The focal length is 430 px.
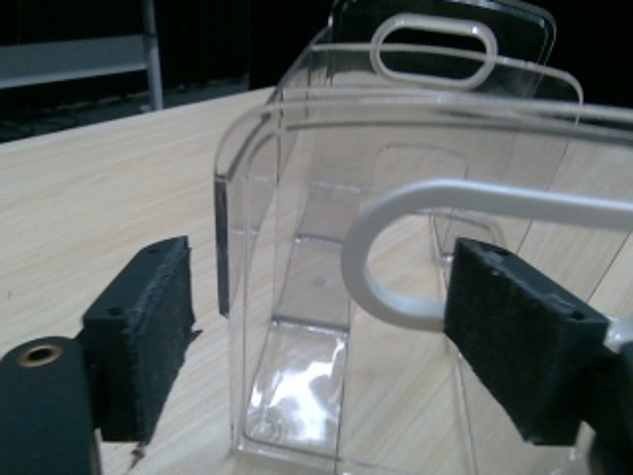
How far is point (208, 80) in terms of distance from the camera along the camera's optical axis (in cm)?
228.2

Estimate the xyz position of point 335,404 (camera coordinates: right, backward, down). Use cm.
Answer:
(0.8, -19.4, 7.5)

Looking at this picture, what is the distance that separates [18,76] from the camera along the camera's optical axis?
60.81 inches

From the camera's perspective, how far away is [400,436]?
0.186m

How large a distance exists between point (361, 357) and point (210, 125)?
1.035 feet

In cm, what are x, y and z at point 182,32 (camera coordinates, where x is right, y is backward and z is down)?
(-66.1, -205.8, -101.3)

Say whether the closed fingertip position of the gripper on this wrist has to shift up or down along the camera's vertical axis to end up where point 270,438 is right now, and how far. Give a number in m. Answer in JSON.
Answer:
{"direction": "down", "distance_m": 0.077}

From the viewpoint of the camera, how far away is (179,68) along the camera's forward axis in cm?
213.4

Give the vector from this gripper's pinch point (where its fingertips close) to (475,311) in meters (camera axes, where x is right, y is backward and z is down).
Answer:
(0.031, 0.023, 0.009)

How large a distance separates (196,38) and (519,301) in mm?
2374

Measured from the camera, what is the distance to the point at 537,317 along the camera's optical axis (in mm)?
73

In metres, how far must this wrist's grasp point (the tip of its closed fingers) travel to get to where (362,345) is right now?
0.124

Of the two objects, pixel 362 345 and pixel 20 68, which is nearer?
pixel 362 345

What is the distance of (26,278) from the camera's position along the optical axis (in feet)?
0.760

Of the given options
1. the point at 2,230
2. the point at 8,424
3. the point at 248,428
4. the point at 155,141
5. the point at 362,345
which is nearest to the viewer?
the point at 8,424

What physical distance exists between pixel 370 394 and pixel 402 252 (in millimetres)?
118

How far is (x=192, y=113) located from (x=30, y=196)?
0.693ft

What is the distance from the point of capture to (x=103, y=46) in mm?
1720

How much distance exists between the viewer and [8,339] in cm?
19.7

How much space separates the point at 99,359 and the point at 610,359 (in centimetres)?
7.8

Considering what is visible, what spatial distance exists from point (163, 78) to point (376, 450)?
2260 millimetres

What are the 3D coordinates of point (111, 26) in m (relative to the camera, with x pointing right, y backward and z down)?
(-0.875, -1.752, -0.902)

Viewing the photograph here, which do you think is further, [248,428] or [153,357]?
[248,428]

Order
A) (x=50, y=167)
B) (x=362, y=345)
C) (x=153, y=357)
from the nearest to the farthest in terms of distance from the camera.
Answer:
(x=153, y=357) < (x=362, y=345) < (x=50, y=167)

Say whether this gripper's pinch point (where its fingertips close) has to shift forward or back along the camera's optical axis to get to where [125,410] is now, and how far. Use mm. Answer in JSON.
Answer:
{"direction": "back", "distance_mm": 46}

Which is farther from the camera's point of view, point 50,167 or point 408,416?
point 50,167

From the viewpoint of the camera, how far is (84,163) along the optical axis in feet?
1.139
